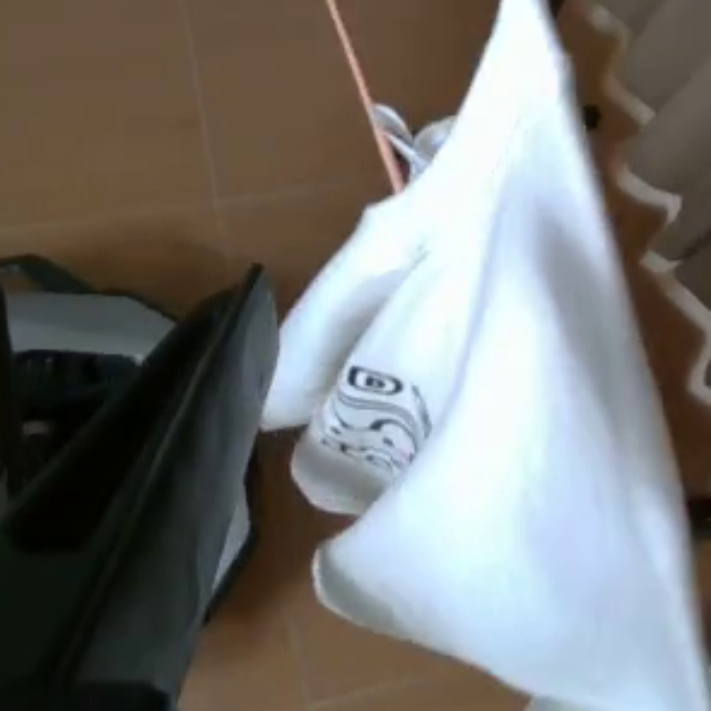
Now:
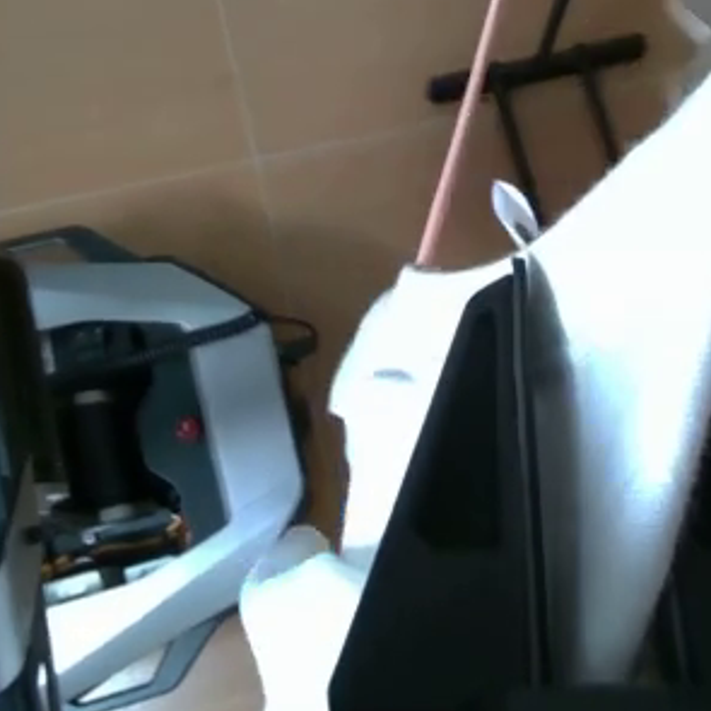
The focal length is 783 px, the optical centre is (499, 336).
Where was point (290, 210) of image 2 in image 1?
[248, 252]
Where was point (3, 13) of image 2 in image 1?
out of view
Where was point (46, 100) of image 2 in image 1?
[8, 129]
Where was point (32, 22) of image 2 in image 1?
out of view
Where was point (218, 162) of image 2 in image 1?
[178, 201]
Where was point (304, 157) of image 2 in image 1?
[266, 201]
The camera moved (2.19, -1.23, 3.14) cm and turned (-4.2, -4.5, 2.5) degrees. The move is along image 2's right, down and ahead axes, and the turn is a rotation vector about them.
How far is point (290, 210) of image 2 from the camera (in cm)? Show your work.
Same point in image 1: (248, 252)
Lens distortion: small
Without the rotation = (248, 252) rotated by (4.2, 4.5, -2.5) degrees = (308, 205)
Shift in x = 308 - 290 = 18 px
Pixels from centre = 308 - 499 = -191 px
Depth = (focal length * move right - pixels from centre * move ahead) / shift = (783 * 2.19 - (-191) * 3.14) / 18 = (1714.77 - (-599.74)) / 18 = 2314.51 / 18 = 128.6 cm
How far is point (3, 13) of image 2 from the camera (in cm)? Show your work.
Same point in image 1: out of view, so can't triangulate
Depth ≈ 124.7 cm
